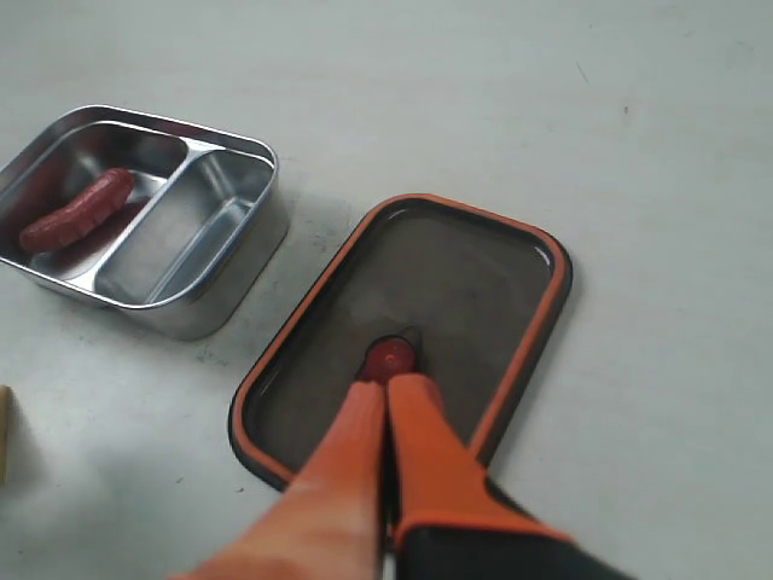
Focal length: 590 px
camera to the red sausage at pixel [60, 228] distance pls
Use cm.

47 centimeters

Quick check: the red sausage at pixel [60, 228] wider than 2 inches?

No

